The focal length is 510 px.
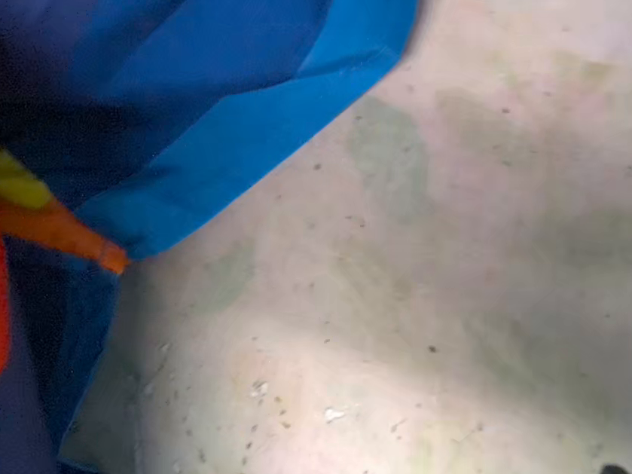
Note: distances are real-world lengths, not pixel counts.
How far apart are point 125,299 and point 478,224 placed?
0.155 metres

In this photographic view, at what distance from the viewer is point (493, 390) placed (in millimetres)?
181

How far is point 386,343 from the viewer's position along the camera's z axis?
0.195 meters

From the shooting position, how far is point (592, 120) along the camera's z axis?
0.177 metres

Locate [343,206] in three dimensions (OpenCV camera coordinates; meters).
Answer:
(0.012, -0.011, 0.205)

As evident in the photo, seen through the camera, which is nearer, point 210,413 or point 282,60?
point 282,60

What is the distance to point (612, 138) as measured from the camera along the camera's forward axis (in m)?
0.175

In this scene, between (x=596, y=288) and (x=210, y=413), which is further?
(x=210, y=413)

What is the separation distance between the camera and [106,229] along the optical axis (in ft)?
0.682

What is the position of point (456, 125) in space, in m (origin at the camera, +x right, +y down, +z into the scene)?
(0.056, -0.041, 0.193)

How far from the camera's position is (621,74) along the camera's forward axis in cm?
17.5

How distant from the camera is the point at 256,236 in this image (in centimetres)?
21.6

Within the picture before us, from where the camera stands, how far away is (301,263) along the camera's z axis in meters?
0.208

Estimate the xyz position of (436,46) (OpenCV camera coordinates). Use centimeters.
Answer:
(4.9, -7.2, 19.8)

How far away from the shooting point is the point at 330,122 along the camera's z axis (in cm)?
21.0

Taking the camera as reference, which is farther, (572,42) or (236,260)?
(236,260)

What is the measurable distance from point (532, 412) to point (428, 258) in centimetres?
6.1

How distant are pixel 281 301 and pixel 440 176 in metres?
0.079

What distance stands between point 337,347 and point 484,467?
0.065 m

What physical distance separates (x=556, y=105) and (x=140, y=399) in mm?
203

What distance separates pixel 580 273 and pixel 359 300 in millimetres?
81
